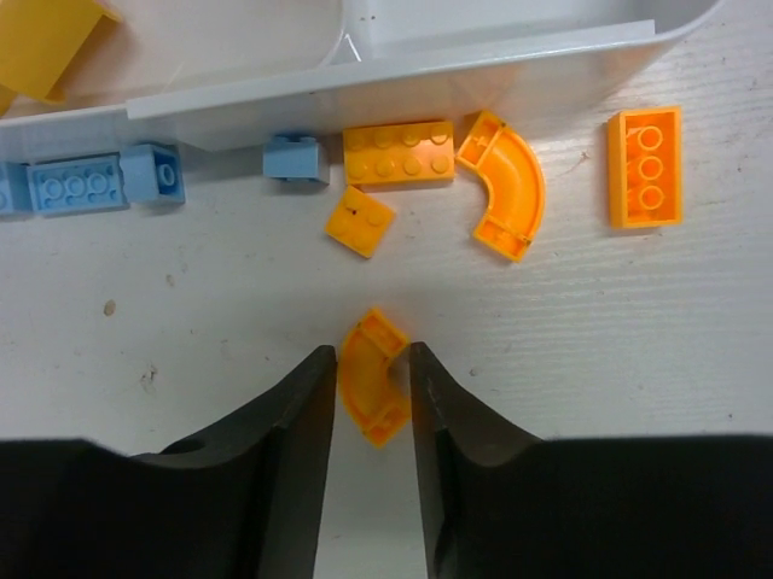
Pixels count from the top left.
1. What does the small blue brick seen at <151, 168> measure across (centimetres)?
1.7 centimetres
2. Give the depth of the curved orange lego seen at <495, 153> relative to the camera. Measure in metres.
0.138 metres
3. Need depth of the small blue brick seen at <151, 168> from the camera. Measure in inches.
5.5 inches
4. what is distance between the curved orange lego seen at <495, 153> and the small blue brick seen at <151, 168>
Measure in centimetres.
10.1 centimetres
